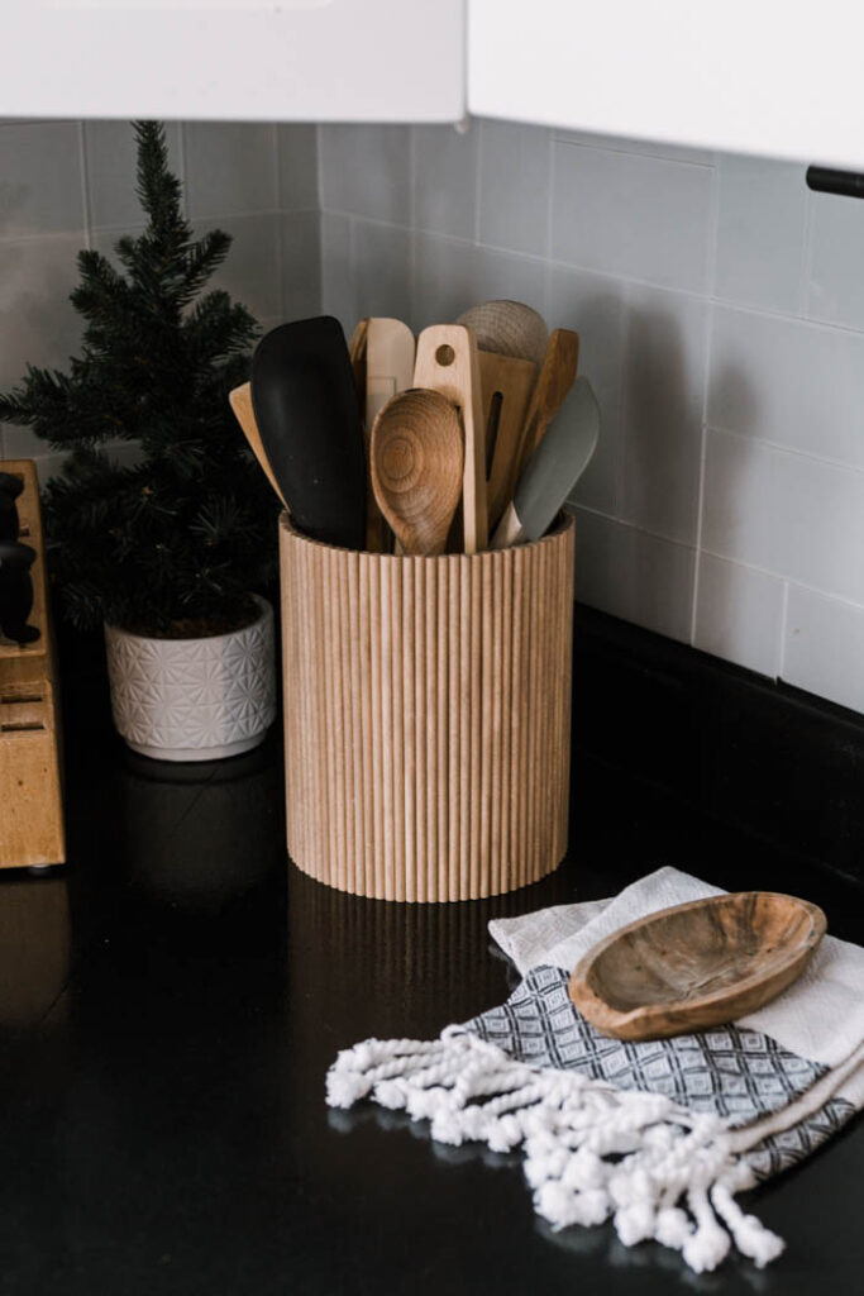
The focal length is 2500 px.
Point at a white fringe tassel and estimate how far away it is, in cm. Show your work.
Location: (572, 1139)
Opposite edges: (345, 1049), (781, 1240)
Size in pixels = sqrt((781 - 345)^2 + (1240 - 1049)^2) = 476 px
Real size: about 21.8 cm
Distance = focal length * real size / size in pixels = 2500 * 21.8 / 476 = 114.5 cm
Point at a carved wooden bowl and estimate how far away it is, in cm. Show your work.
Location: (697, 965)
Opposite edges: (576, 1004), (824, 920)
Size in pixels = sqrt((824 - 576)^2 + (1004 - 920)^2) = 262 px
Real size: about 13.0 cm
Distance = focal length * real size / size in pixels = 2500 * 13.0 / 262 = 124.0 cm
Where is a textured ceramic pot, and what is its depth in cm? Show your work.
Location: (194, 691)
Opposite edges: (111, 700), (275, 681)
Size in pixels = sqrt((275 - 111)^2 + (700 - 681)^2) = 165 px
Real size: about 9.8 cm
Distance = focal length * real size / size in pixels = 2500 * 9.8 / 165 = 148.5 cm
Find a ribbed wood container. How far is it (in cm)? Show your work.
Location: (428, 716)
Opposite edges: (428, 558), (428, 899)
Size in pixels = 899 - 558 = 341 px
Real size: about 17.9 cm
Distance = focal length * real size / size in pixels = 2500 * 17.9 / 341 = 131.2 cm
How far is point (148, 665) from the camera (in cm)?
147.6
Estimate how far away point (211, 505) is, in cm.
145.4
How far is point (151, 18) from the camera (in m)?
1.03
